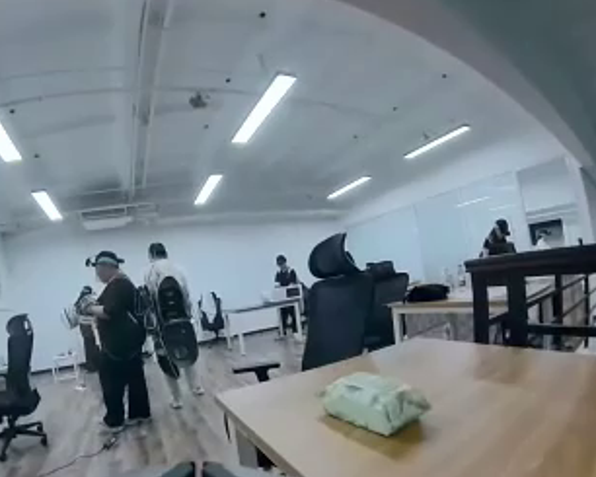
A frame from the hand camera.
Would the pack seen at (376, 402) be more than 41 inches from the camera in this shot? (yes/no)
no

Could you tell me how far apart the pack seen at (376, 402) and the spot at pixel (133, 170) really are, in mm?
about 5135 millimetres

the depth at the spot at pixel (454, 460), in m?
about 0.326 metres

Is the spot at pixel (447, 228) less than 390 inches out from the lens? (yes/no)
yes

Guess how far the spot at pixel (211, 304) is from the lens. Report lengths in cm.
about 530.5 centimetres

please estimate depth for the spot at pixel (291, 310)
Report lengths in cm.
about 535.8 centimetres

